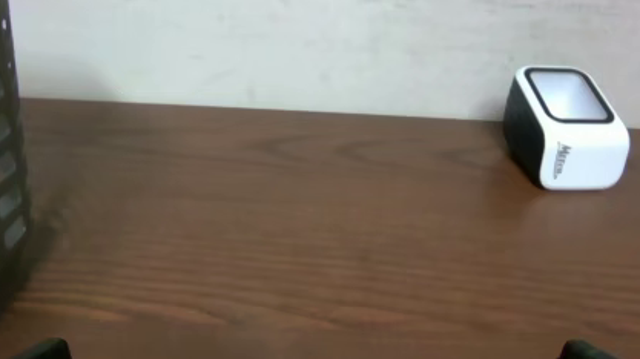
- the spot at (343, 191) vs the spot at (436, 125) closest: the spot at (343, 191)
- the spot at (343, 191) to the spot at (335, 20) dist: 8.6 in
- the spot at (537, 120) camera range: 18.7 in
